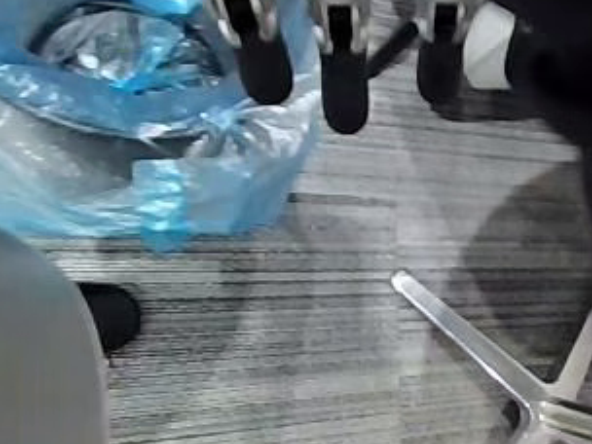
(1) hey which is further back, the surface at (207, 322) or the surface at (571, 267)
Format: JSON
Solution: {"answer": "surface at (571, 267)"}
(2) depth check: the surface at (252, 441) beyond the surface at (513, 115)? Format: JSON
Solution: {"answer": false}
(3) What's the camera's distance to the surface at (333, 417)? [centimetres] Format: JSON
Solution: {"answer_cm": 62.5}
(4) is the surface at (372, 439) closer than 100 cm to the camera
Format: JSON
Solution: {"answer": true}
